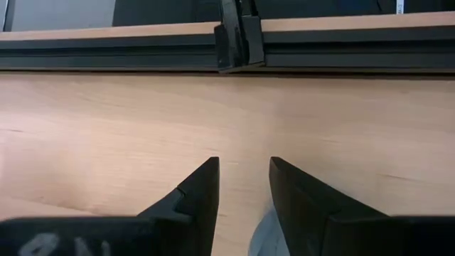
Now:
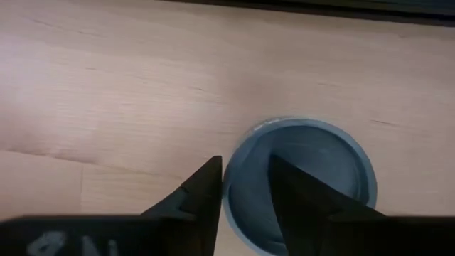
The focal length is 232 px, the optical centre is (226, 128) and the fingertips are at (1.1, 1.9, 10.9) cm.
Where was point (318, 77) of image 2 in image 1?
[323, 135]
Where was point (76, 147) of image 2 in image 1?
[108, 203]
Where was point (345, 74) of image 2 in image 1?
[349, 131]
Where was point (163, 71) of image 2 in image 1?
[185, 135]
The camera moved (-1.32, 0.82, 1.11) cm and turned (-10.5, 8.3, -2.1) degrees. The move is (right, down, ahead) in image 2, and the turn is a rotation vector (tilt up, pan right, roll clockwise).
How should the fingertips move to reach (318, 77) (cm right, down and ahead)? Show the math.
Same point in image 1: (323, 135)
Lens distortion: small
Without the rotation = (323, 135) rotated by (10.5, -8.3, 2.1) degrees = (287, 96)
Shift in x = 287 - 318 = -31 px
Pixels from centre = 287 - 226 = 61 px
Depth = (focal length × move right - pixels from centre × move ahead) / shift = (232 × (-1.32) - 61 × 1.11) / (-31) = (-306.24 - 67.71) / (-31) = -373.95 / (-31) = 12.1 cm
Right of the camera = (x - centre x) × depth / focal length = (318 - 226) × 12.1 / 232 = 4.8 cm
Down from the camera = (y - centre y) × depth / focal length = (77 - 128) × 12.1 / 232 = -2.7 cm
Offset = (right, down, depth) - fingertips = (4.8, -2.7, 12.1) - (1.1, 1.9, 10.9) = (3.7, -4.6, 1.2) cm
Between the fingers? no
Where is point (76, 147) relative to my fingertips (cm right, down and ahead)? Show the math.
Same point in image 1: (108, 203)
Lens distortion: small
Without the rotation = (108, 203) rotated by (10.5, -8.3, 2.1) degrees = (66, 158)
Shift in y = 158 - 147 = 11 px
Pixels from centre = 158 - 128 = 30 px
Depth = (focal length × move down - pixels from centre × move ahead) / shift = (232 × 0.82 - 30 × 1.11) / 11 = (190.24 - 33.3) / 11 = 156.94 / 11 = 14.3 cm
Right of the camera = (x - centre x) × depth / focal length = (76 - 226) × 14.3 / 232 = -9.2 cm
Down from the camera = (y - centre y) × depth / focal length = (147 - 128) × 14.3 / 232 = 1.2 cm
Offset = (right, down, depth) - fingertips = (-9.2, 1.2, 14.3) - (1.1, 1.9, 10.9) = (-10.3, -0.7, 3.4) cm
Between the fingers? no
